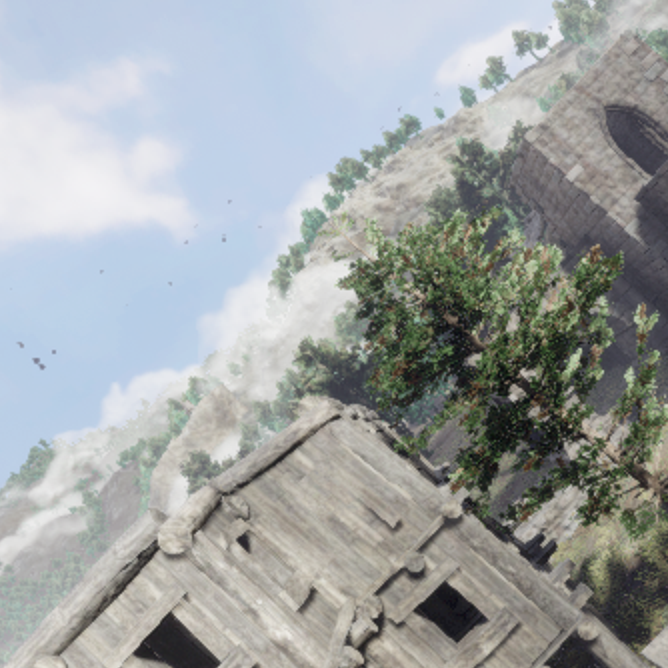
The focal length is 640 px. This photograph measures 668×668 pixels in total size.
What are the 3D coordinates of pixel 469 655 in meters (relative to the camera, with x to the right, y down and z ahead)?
(2.15, 5.10, 9.56)

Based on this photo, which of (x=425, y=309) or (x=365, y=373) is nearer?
(x=425, y=309)

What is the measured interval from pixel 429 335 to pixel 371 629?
5.67 m

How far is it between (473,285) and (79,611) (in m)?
8.60

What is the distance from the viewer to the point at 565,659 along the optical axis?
1634 cm

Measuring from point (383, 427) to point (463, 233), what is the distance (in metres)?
5.81

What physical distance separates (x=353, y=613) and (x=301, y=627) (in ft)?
5.09

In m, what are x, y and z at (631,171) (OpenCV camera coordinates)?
(11.11, -6.06, 22.92)

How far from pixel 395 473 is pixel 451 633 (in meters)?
6.14

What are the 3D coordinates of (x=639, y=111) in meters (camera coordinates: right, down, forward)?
(11.51, -8.35, 23.24)

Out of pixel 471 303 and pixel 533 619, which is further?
pixel 471 303

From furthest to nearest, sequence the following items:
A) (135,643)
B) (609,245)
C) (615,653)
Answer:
(609,245) > (615,653) > (135,643)

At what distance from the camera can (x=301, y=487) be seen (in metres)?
10.6

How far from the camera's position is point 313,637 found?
8.04m

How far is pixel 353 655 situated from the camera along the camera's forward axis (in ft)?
25.2

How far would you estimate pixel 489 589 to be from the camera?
386 inches

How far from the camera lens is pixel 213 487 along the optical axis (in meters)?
10.7

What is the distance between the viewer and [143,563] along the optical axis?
848cm

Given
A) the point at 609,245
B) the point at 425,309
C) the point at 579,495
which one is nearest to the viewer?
the point at 425,309

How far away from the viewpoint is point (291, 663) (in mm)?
7889

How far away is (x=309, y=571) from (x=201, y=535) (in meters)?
2.44

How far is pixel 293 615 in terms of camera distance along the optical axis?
8.41 m

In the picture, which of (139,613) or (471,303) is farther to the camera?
(471,303)
